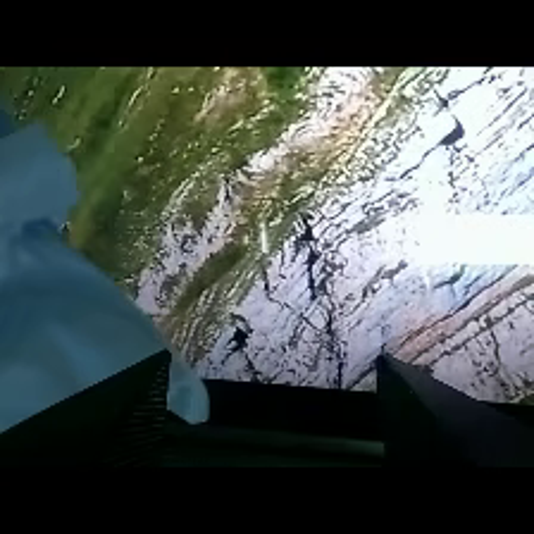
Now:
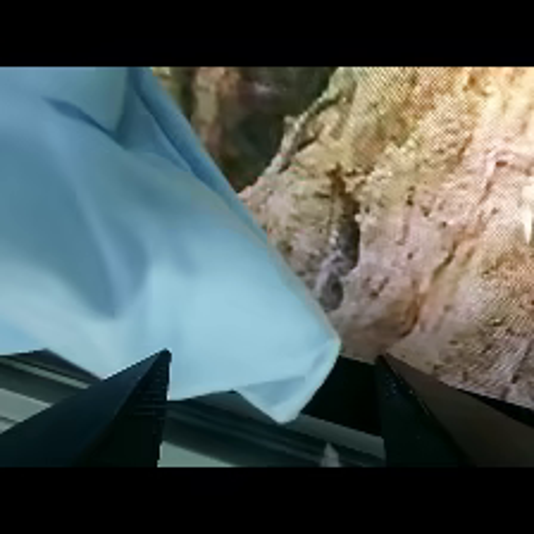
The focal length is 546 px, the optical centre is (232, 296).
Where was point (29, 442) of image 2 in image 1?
on the gripper
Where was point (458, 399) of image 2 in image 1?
on the gripper
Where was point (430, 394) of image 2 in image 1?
on the gripper
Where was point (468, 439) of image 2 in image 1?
on the gripper
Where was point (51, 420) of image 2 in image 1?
on the gripper
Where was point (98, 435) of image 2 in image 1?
on the gripper
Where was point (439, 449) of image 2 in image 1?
on the gripper
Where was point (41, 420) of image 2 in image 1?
on the gripper
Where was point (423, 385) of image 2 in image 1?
on the gripper
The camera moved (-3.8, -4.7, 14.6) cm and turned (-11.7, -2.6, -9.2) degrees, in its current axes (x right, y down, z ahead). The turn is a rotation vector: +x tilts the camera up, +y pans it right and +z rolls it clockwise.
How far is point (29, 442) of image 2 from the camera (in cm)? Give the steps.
Same point in image 1: it moves with the camera, so can't triangulate
Depth ≈ 11.1 cm
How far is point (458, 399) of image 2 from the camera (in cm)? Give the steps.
Same point in image 1: it moves with the camera, so can't triangulate
Depth ≈ 13.6 cm
